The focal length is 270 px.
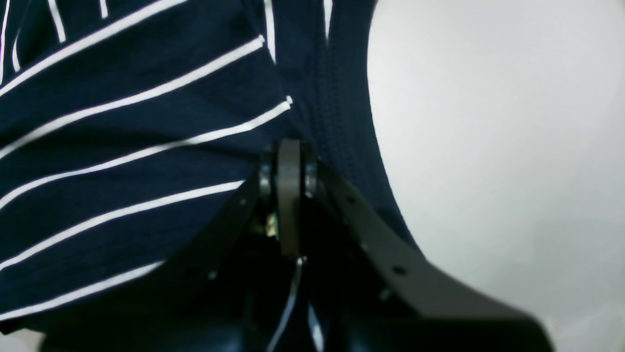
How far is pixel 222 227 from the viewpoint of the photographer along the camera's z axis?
75 mm

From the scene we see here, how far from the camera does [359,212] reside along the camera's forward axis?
81 mm

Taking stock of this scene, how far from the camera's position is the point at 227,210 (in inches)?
3.24

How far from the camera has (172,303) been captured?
0.05 meters

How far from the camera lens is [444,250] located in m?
0.14

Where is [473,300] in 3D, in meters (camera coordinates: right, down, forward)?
(0.031, 0.024, 0.051)

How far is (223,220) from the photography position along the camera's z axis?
3.07 inches

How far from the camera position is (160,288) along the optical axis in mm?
53

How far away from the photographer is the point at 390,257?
0.06m

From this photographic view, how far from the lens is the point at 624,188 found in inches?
5.12

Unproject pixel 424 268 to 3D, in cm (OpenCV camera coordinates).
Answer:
(2.5, 2.1, 6.1)

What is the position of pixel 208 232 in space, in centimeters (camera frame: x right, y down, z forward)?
(-2.8, 1.5, 7.2)
